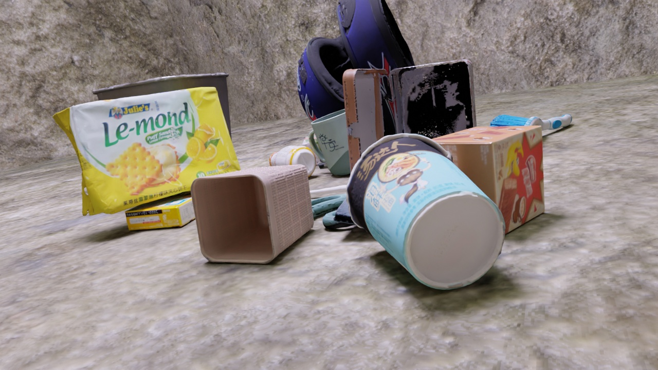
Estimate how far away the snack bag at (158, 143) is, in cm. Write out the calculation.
Edge pixels: (79, 162), (225, 118)
Physical size ≈ 23.0 cm
Apparent size = sqrt((225 - 79)^2 + (162 - 118)^2) = 152 px
Focal length ≈ 470 px
Distance from the camera = focal length * physical size / apparent size = 470 * 23.0 / 152 = 71.1 cm
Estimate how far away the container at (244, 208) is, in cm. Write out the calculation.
Edge pixels: (194, 212), (312, 212)
Physical size ≈ 13.0 cm
Apparent size = 312 - 194 = 118 px
Distance from the camera = focal length * physical size / apparent size = 470 * 13.0 / 118 = 51.8 cm
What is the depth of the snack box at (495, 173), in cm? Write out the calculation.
Edge pixels: (433, 139), (542, 139)
Physical size ≈ 11.2 cm
Apparent size = 542 - 433 = 109 px
Distance from the camera = focal length * physical size / apparent size = 470 * 11.2 / 109 = 48.3 cm
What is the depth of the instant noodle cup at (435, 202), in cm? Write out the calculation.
Edge pixels: (363, 152), (490, 267)
Physical size ≈ 14.2 cm
Apparent size = sqrt((490 - 363)^2 + (267 - 152)^2) = 171 px
Distance from the camera = focal length * physical size / apparent size = 470 * 14.2 / 171 = 39.0 cm
